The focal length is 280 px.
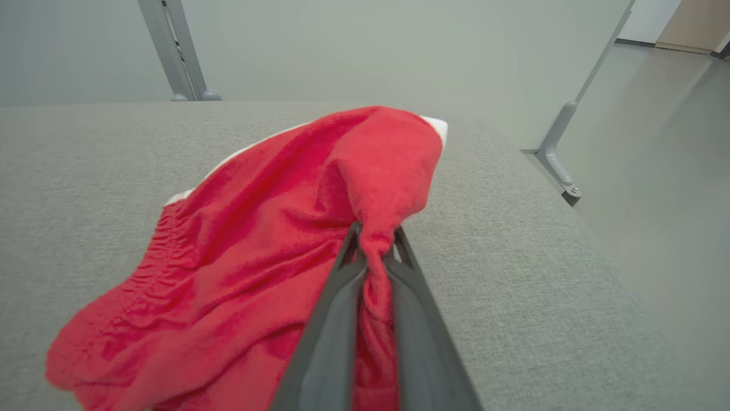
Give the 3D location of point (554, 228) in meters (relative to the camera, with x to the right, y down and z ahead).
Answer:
(0.162, 0.021, 0.234)

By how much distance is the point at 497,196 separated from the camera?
0.259 metres

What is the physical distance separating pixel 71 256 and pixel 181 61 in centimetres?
58.3

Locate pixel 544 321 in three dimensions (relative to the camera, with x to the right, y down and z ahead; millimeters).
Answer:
(116, 76, 177)

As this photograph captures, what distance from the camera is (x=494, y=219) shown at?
237 millimetres

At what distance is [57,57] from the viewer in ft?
1.773

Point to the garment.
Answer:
(273,251)

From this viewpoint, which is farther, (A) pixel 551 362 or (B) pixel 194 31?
(B) pixel 194 31

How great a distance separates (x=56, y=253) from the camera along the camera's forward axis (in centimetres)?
17.3

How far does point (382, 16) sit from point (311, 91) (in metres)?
0.229

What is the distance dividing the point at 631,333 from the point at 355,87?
0.666m

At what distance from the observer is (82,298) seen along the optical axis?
0.156m

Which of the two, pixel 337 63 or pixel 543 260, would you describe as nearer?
pixel 543 260

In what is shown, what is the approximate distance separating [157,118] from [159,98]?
0.437 m

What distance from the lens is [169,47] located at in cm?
57.4

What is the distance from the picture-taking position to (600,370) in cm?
15.7

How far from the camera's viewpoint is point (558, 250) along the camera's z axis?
8.56 inches

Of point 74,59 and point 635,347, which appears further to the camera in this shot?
point 74,59
